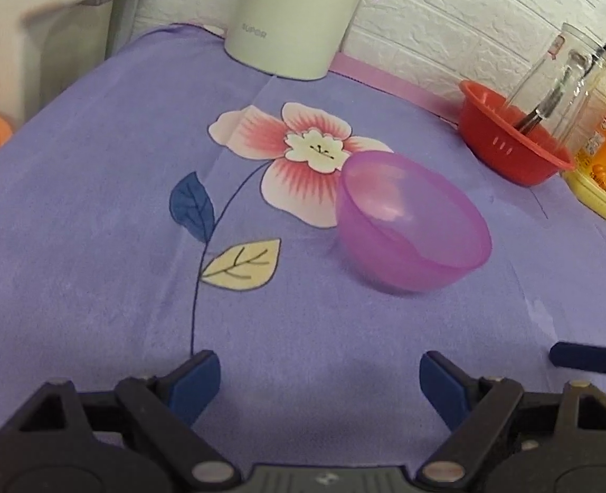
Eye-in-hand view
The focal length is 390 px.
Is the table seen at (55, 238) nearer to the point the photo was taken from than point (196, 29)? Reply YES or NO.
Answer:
YES
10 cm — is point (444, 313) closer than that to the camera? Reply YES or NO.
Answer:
NO
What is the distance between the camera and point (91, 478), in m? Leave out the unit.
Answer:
0.051
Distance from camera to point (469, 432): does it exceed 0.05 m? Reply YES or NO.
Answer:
YES
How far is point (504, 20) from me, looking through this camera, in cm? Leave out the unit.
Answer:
43.1
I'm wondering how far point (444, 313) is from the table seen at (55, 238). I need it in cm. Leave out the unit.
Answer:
22.0
